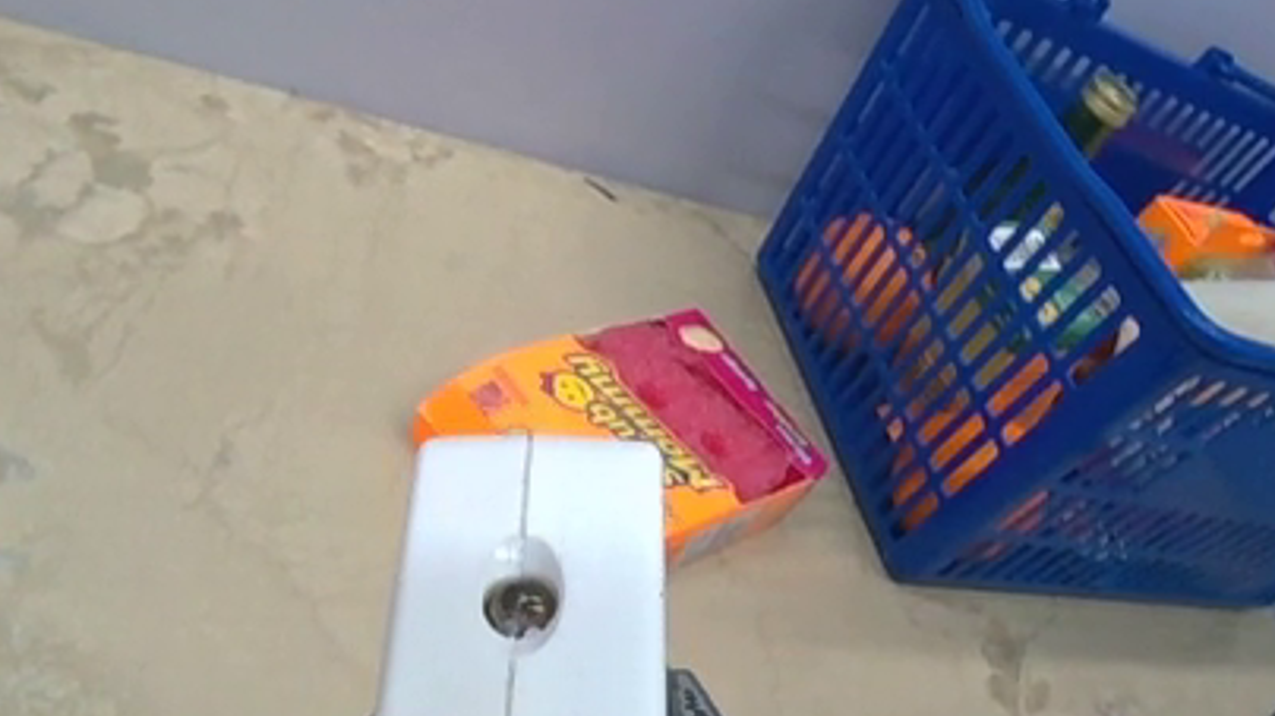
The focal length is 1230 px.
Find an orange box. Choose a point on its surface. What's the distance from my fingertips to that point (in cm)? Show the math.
Where the fingertips would meet: pixel (561, 692), depth ~ 14.8 cm
Orange box: pixel (661, 383), depth ~ 54.4 cm
Ahead = object depth - fingertip depth = 54.4 - 14.8 = 39.6 cm
Right of the fingertips ~ 2.2 cm
Down from the fingertips ~ -7.1 cm
Straight-line distance = sqrt(ahead**2 + right**2 + down**2) = sqrt(39.6**2 + 2.2**2 + (-7.1)**2) = 40.3 cm
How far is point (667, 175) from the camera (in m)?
0.718
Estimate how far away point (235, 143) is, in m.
0.561
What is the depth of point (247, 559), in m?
0.431
